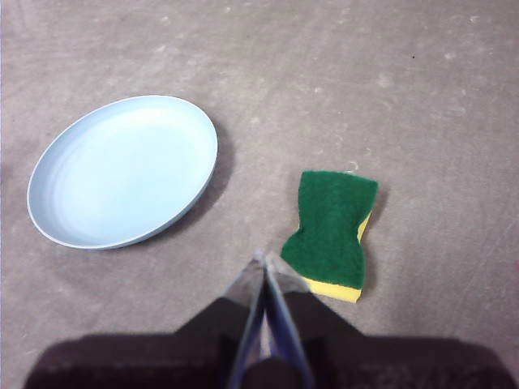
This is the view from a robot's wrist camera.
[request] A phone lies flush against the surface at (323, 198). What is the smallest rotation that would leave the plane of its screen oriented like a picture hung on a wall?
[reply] Around 74°
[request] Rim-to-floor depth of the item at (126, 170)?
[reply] Around 2.1 cm
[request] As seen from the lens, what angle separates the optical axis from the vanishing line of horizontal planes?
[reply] Around 54°
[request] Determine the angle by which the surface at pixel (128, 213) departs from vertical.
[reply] Around 89°
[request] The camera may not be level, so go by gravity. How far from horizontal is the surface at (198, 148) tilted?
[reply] Around 26°
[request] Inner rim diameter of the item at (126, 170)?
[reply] Around 19.1 cm
